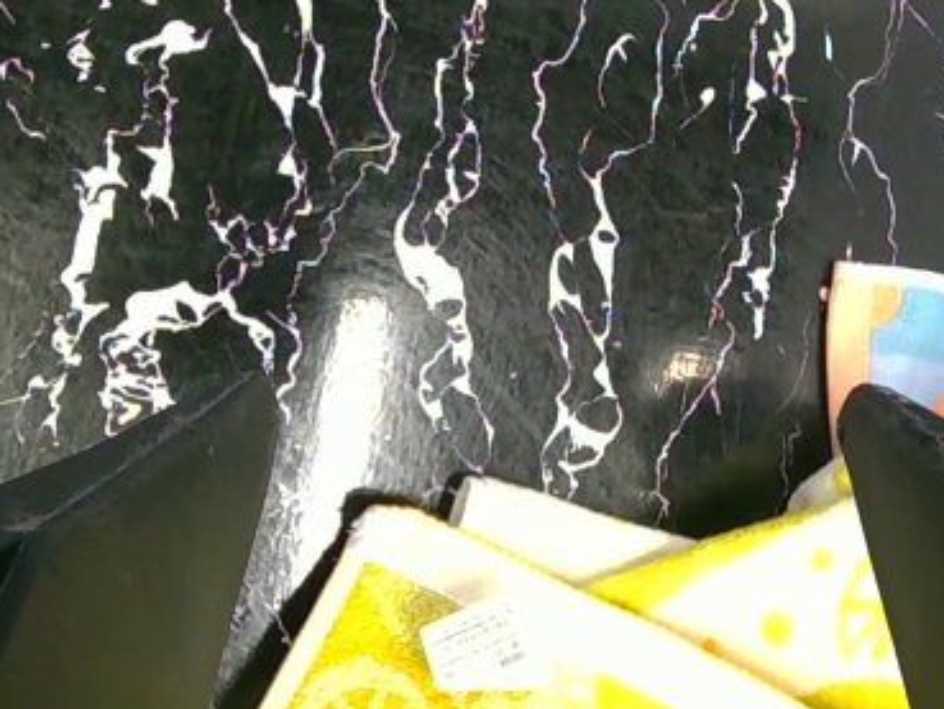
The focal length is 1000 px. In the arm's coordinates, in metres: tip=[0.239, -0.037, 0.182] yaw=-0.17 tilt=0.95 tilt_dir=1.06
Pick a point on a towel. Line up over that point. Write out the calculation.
Towel: pixel (535, 682)
Going straight down, the gripper lands at: (325, 334)
Gap right in the picture ~ 0.059 m
Gap up in the picture ~ -0.105 m
Picture right, in the arm's axes = (cos(yaw), sin(yaw)) = (cos(-0.17), sin(-0.17)) = (0.986, -0.169)
Picture up, in the arm's axes = (-sin(yaw), cos(yaw)) = (0.169, 0.986)
Move = gap right * picture right + gap up * picture up = 0.059 * (0.986, -0.169) + (-0.105) * (0.169, 0.986) = (0.040, -0.114) m
Goal = tip + move = (0.239, -0.037) + (0.040, -0.114) = (0.279, -0.151) m
Distance to move = sqrt(0.040**2 + (-0.114)**2) = 0.121 m
Lined up before moving (within 0.02 m)? 0.121 >= 0.02, so no
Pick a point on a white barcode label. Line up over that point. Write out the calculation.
White barcode label: pixel (479, 651)
Going straight down, the gripper lands at: (325, 334)
Gap right in the picture ~ 0.040 m
Gap up in the picture ~ -0.093 m
Picture right, in the arm's axes = (cos(yaw), sin(yaw)) = (cos(-0.17), sin(-0.17)) = (0.986, -0.169)
Picture up, in the arm's axes = (-sin(yaw), cos(yaw)) = (0.169, 0.986)
Move = gap right * picture right + gap up * picture up = 0.040 * (0.986, -0.169) + (-0.093) * (0.169, 0.986) = (0.024, -0.098) m
Goal = tip + move = (0.239, -0.037) + (0.024, -0.098) = (0.263, -0.135) m
Distance to move = sqrt(0.024**2 + (-0.098)**2) = 0.101 m
Lined up before moving (within 0.02 m)? 0.101 >= 0.02, so no
